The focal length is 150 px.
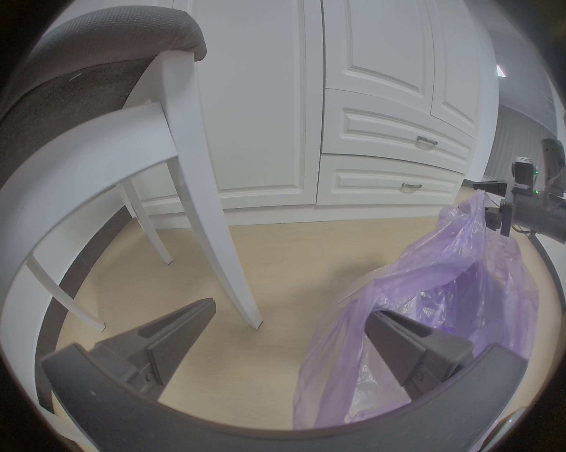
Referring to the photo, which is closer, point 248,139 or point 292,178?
point 248,139

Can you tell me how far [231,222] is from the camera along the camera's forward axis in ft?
1.889

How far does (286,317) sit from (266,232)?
31.2 centimetres

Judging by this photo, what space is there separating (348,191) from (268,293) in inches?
16.46

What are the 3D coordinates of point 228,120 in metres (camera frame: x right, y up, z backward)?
(-0.148, 0.286, -0.349)

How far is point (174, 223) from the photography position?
561 millimetres

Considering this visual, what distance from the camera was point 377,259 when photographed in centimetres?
43.3

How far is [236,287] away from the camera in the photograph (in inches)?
7.32

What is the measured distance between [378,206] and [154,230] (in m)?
0.785

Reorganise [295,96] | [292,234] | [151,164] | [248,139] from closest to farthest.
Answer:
[151,164]
[295,96]
[248,139]
[292,234]

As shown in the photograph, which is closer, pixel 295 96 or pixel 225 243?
pixel 225 243

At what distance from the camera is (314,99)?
0.322 m

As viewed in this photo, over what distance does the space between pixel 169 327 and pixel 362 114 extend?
0.536m

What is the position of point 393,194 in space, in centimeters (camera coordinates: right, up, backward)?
(43.2, 12.4, -50.7)

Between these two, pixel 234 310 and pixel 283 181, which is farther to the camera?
pixel 283 181

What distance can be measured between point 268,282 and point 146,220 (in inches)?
15.04

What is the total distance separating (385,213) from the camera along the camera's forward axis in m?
0.577

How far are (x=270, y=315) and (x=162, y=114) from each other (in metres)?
0.379

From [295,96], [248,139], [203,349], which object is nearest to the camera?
[203,349]

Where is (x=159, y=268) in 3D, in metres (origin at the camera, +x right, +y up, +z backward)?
(-0.419, -0.143, -0.418)

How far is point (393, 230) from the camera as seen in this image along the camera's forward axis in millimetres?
533

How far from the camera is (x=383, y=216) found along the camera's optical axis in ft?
1.924

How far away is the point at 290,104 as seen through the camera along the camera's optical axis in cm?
33.1
